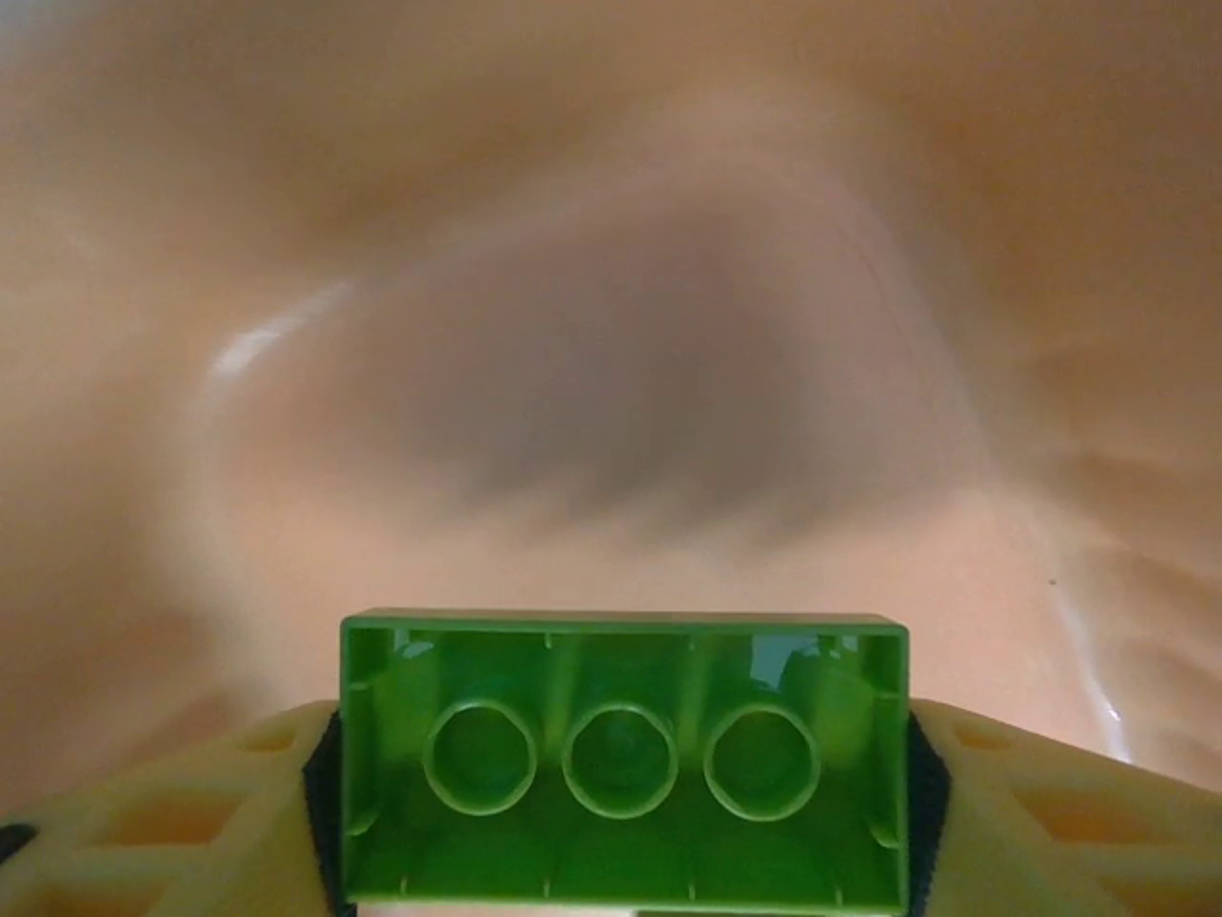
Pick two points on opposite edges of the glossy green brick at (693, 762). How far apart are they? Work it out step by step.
True size ~ 6.2 cm
Opposite edges: (345, 759), (904, 765)
Apparent size = sqrt((904 - 345)**2 + (765 - 759)**2) = 559 px
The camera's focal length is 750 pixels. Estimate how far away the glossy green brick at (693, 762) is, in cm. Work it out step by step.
Depth = focal length * true size / apparent size = 750 * 6.2 / 559 = 8.3 cm
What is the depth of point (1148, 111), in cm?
10.0
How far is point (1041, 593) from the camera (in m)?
0.113
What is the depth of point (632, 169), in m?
0.108
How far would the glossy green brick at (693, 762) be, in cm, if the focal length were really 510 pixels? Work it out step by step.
Depth = focal length * true size / apparent size = 510 * 6.2 / 559 = 5.7 cm
